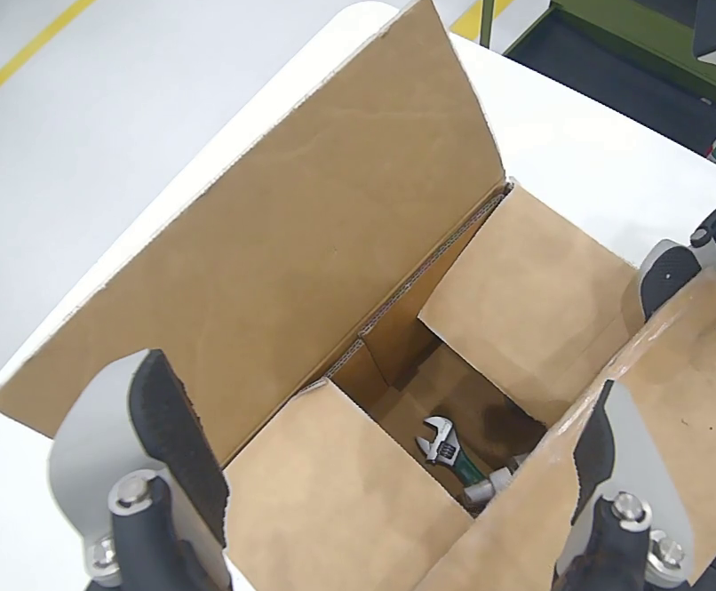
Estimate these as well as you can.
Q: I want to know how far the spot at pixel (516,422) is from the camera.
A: approx. 0.374 meters
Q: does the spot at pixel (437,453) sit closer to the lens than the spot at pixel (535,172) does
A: yes
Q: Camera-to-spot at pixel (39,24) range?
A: approx. 1.905 meters
